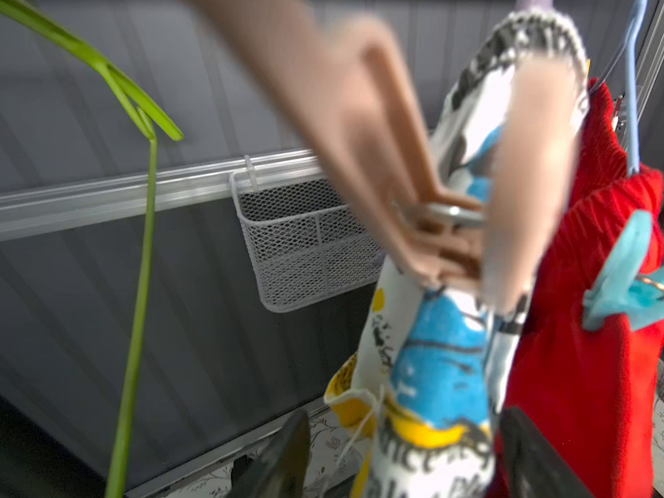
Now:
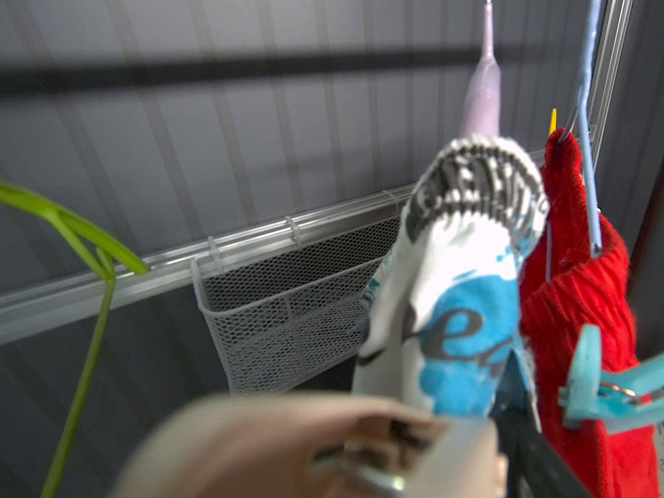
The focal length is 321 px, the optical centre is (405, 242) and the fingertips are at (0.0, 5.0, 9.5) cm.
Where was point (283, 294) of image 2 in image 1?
[314, 214]
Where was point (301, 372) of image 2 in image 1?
[324, 290]
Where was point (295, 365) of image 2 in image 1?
[319, 284]
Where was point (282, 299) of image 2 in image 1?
[313, 218]
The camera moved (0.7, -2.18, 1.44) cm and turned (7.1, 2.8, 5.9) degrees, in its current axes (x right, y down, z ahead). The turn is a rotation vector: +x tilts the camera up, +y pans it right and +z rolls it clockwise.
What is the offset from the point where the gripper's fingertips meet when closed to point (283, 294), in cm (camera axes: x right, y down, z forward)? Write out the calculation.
In image 1: (314, 214)
Lens distortion: small, but non-square pixels can throw off triangulation
Depth by eye ≈ 28.9 cm
Right of the camera ≈ -11.0 cm
Down from the camera ≈ 4.4 cm
Offset = (right, down, depth) − fingertips = (-11.0, 4.4, 28.9) − (0.0, 5.0, 9.5) = (-11.0, -0.6, 19.4) cm
If I closed now, would that point be between the fingertips? no
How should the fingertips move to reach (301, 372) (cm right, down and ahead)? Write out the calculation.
In image 1: (324, 290)
Lens distortion: small, but non-square pixels can throw off triangulation
Depth by eye ≈ 33.1 cm
Right of the camera ≈ -10.7 cm
Down from the camera ≈ 12.5 cm
Offset = (right, down, depth) − fingertips = (-10.7, 12.5, 33.1) − (0.0, 5.0, 9.5) = (-10.7, 7.5, 23.6) cm
If I closed now, would that point be between the fingertips? no
